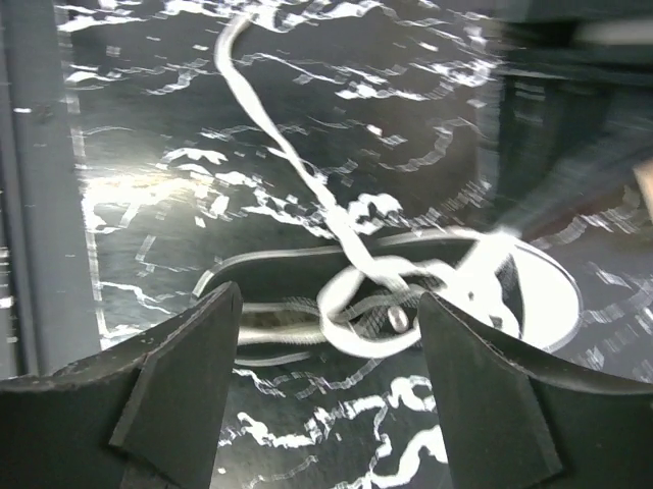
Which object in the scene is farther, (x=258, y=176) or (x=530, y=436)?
(x=258, y=176)

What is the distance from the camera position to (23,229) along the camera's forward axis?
0.229m

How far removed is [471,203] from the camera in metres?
0.307

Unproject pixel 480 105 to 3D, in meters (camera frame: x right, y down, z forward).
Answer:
(0.121, -0.116, 0.321)

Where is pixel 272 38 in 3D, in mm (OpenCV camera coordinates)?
(-41, -150, 283)

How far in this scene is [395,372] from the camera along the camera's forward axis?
273 mm

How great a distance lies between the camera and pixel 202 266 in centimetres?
25.0

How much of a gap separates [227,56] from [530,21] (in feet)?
0.650

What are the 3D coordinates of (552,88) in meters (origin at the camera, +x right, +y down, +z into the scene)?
(0.086, -0.063, 0.154)

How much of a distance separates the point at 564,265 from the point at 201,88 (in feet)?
1.006

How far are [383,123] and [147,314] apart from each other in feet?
0.680

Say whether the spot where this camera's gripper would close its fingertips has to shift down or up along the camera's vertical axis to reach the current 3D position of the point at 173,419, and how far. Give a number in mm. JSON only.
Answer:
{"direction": "down", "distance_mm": 20}

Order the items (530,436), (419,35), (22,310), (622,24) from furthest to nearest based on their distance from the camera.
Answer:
(419,35)
(22,310)
(622,24)
(530,436)

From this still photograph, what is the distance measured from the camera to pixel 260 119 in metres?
0.273

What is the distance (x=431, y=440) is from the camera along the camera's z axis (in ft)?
0.896

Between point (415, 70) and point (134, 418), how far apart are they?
1.015 ft

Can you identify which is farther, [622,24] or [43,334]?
[43,334]

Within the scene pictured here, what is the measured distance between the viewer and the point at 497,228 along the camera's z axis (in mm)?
198

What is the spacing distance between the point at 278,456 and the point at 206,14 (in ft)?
0.974

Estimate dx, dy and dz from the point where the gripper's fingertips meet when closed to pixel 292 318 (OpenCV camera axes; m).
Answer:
(-0.018, 0.016, 0.056)

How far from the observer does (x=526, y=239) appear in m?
0.316

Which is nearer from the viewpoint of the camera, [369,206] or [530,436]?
[530,436]

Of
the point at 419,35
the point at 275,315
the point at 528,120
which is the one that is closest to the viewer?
the point at 528,120

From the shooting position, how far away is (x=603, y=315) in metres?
0.325

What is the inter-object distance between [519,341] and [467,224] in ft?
0.720

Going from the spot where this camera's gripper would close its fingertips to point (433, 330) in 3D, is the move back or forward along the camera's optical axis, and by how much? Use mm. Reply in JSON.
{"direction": "back", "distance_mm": 18}

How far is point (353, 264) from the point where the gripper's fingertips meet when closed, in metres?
0.082
